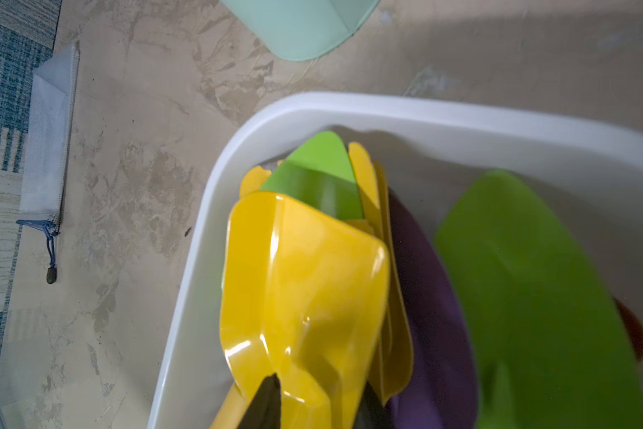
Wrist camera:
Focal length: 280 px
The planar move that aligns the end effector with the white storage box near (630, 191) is 0.073 meters right and 0.067 meters up.
